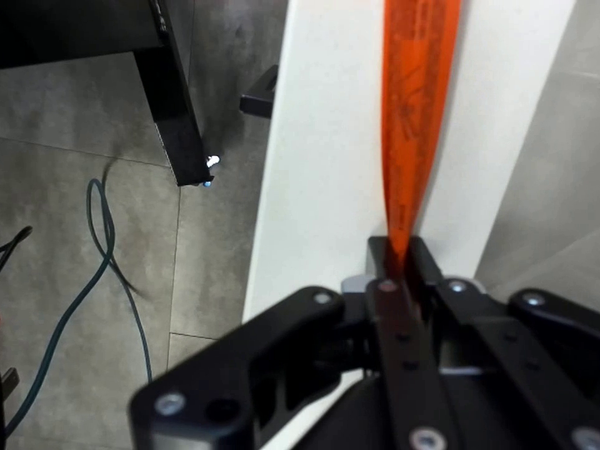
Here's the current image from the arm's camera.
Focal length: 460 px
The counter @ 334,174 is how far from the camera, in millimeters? That's 158 mm.
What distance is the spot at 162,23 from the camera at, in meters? Estimated at 0.798 m.
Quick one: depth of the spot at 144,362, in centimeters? It's 128.4 cm away.
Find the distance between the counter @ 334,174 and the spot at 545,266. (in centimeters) It's about 28.9 cm.
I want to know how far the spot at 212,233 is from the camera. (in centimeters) 112.5 cm or so.
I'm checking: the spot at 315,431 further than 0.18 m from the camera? no
